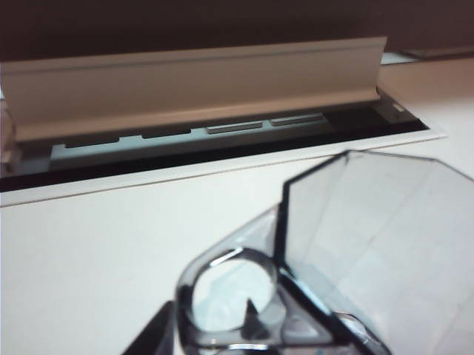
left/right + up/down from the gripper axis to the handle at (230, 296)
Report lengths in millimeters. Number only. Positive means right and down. 2, 69
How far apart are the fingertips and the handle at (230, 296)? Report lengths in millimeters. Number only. 97
